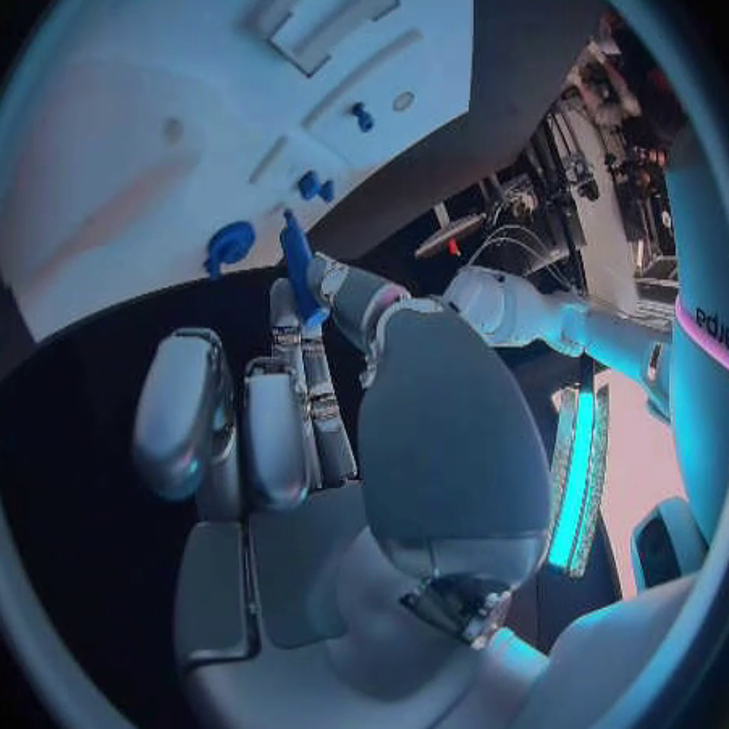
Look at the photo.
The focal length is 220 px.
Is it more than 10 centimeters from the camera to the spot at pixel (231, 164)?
Yes.
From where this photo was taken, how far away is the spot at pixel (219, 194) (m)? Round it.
Roughly 0.14 meters.
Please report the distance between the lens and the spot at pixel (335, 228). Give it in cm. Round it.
Roughly 39 centimeters.
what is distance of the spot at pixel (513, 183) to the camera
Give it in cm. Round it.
Roughly 84 centimeters.
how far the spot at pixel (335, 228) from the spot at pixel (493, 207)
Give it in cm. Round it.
Roughly 115 centimeters.
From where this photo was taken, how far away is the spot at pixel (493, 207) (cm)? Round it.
Roughly 101 centimeters.
